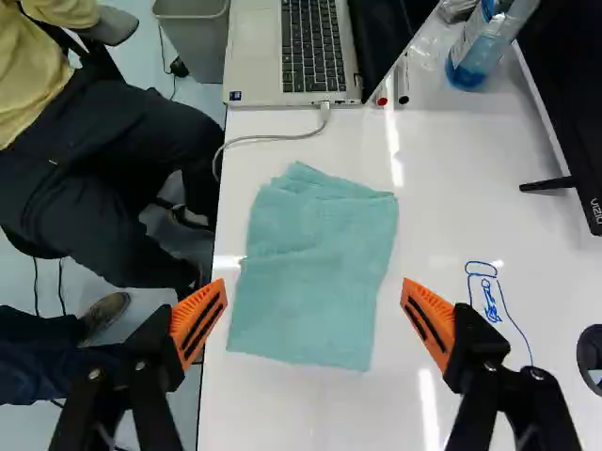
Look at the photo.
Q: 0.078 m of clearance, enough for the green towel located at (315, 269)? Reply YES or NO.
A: NO
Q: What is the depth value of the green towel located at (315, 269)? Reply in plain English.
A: The depth of the green towel located at (315, 269) is 0.263 m.
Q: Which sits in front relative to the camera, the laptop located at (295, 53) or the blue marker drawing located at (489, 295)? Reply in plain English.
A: In this photo, of the laptop located at (295, 53) and the blue marker drawing located at (489, 295), the one closer to the camera is the blue marker drawing.
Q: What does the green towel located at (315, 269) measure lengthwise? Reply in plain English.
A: Along its longest axis, the green towel located at (315, 269) measures 0.240 m.
